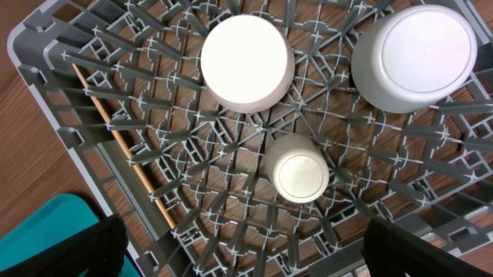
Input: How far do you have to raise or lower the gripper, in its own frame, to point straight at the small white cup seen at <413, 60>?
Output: Up 3.9 cm.
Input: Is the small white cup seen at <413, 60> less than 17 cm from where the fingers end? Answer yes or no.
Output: No.
